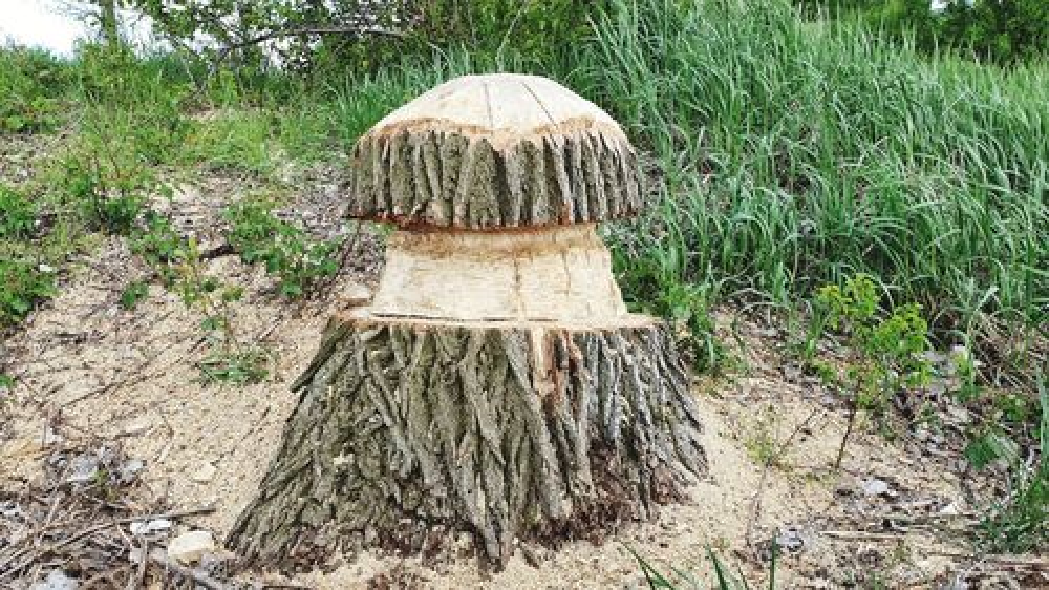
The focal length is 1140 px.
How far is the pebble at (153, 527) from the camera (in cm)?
296.3
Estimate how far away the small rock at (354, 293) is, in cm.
303.3
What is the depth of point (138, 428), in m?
3.491
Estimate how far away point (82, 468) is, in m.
3.336
